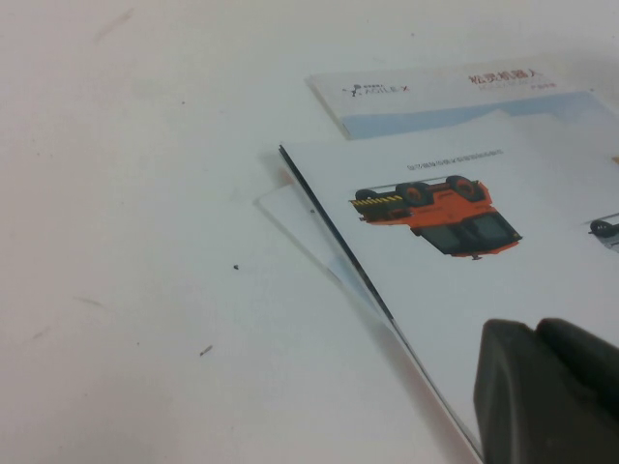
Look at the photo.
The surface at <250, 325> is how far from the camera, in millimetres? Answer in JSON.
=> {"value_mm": 257}
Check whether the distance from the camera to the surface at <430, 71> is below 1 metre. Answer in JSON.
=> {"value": true}
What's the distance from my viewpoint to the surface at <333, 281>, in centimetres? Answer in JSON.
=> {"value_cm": 27.7}
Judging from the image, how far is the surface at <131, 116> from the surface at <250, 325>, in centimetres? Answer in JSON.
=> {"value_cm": 15.7}
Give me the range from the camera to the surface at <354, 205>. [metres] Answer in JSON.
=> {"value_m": 0.310}
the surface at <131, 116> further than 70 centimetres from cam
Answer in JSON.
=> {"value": false}
